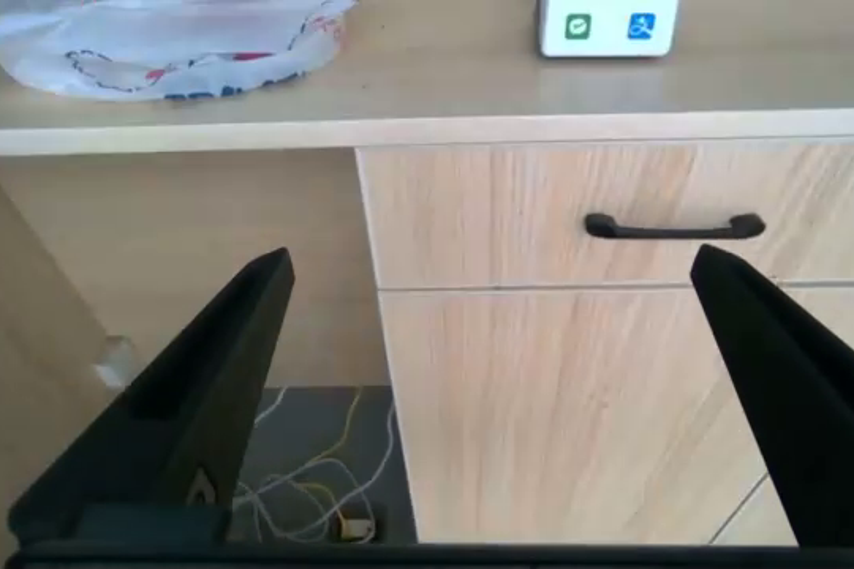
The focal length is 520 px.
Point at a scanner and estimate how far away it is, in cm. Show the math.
Position in the image: (609, 26)
Opposite edges: (538, 29), (674, 29)
Apparent size = 674 - 538 = 136 px
Actual size ≈ 9.9 cm
Depth = focal length * actual size / apparent size = 520 * 9.9 / 136 = 37.9 cm
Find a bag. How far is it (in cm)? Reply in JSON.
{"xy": [162, 46], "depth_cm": 33.6}
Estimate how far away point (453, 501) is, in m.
0.709
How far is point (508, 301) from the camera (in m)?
0.449
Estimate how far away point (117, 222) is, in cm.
96.1
